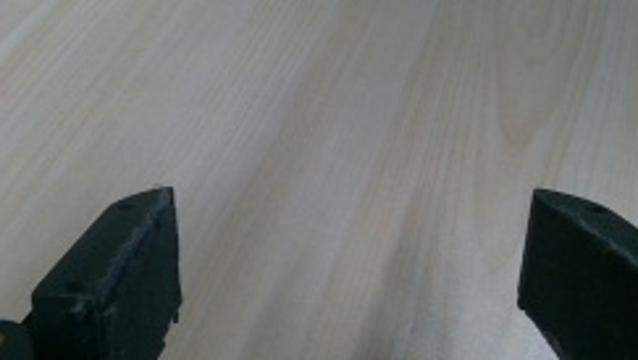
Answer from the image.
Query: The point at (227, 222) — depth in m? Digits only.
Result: 0.150
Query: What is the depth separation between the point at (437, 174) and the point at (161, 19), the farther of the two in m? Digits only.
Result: 0.025
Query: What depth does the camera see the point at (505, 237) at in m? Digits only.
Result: 0.155
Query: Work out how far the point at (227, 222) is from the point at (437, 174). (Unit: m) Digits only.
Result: 0.061
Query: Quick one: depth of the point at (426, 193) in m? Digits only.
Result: 0.161
